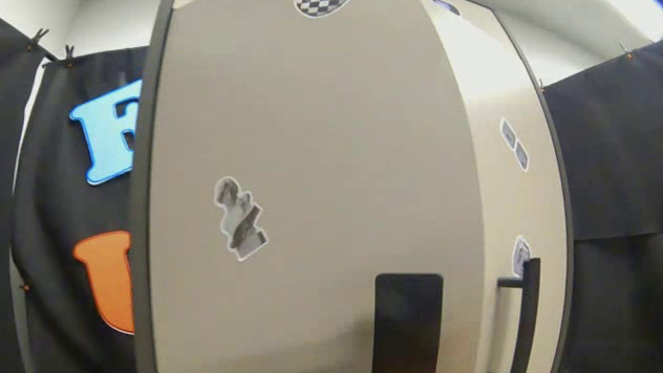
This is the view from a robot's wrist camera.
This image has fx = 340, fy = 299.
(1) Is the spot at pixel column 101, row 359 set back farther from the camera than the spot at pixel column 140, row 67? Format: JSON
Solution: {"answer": false}
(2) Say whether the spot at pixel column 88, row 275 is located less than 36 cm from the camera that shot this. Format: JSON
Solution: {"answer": false}
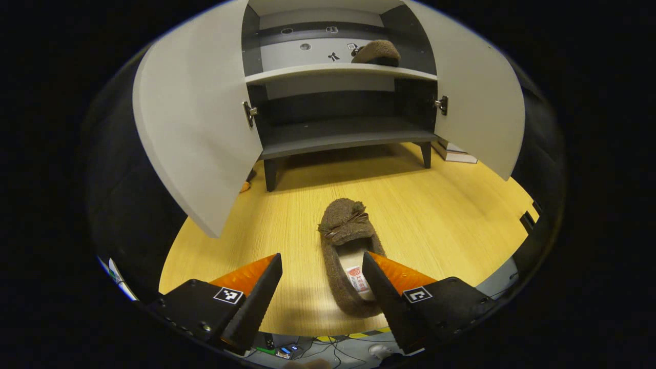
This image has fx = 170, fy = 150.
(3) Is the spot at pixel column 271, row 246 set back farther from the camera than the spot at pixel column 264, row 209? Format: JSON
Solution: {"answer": false}
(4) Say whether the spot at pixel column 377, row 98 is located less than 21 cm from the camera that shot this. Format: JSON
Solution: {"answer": false}
